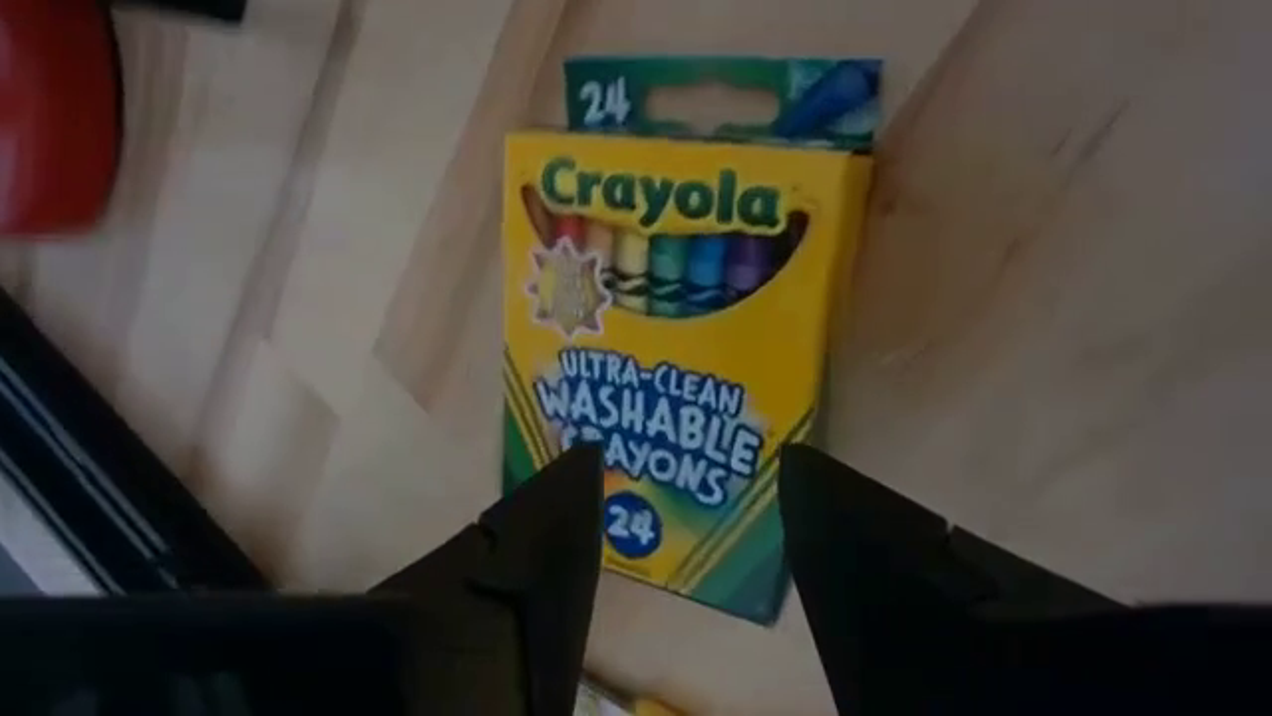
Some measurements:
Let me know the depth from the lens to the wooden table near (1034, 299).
12.4 cm
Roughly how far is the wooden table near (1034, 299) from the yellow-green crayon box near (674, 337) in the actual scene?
7.0 cm
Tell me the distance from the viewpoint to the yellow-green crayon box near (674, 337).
12.9 cm
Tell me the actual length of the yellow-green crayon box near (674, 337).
11.7 cm
